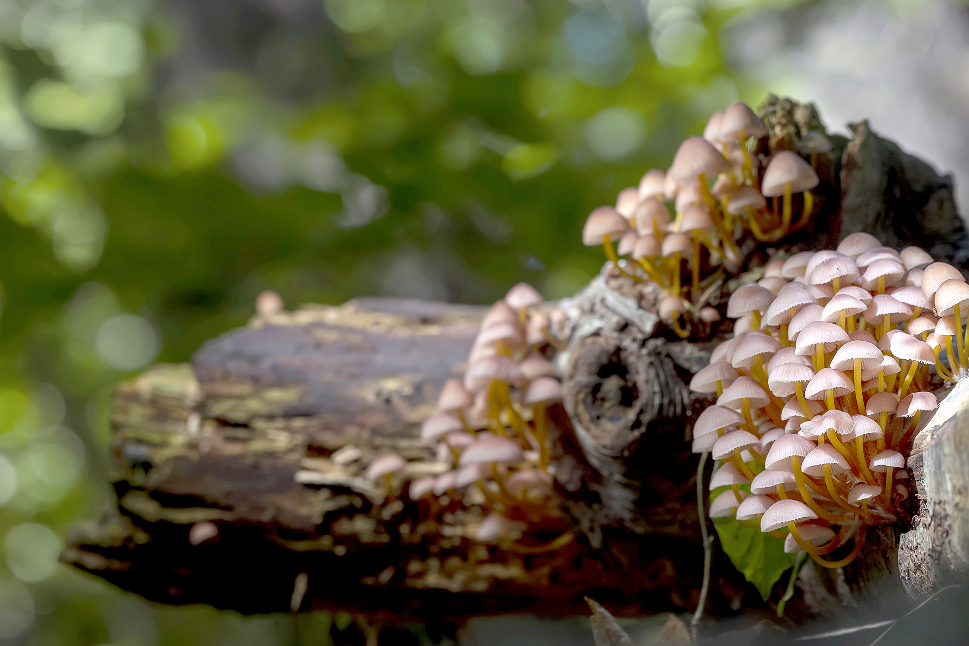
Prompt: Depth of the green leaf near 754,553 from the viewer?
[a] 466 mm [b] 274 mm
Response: [b] 274 mm

